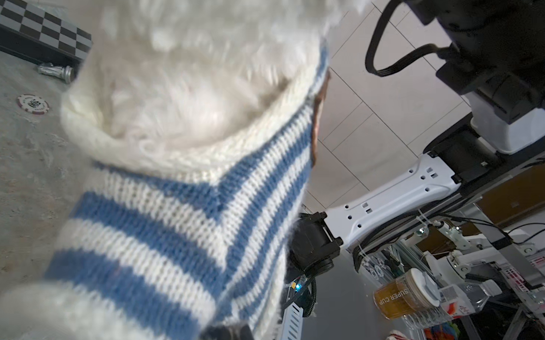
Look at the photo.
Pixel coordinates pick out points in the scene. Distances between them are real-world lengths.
* **the spot at x=466, y=136 to the spot at x=373, y=85 straight line:** 282 millimeters
* **greater camera distance (the spot at x=3, y=190, the spot at x=373, y=85):** the spot at x=373, y=85
* **direct distance the spot at x=412, y=120–the spot at x=495, y=286:** 428 millimeters
* **depth reading for the spot at x=495, y=286:** 676 millimeters
* **the spot at x=466, y=136 depth estimate:** 416 millimeters
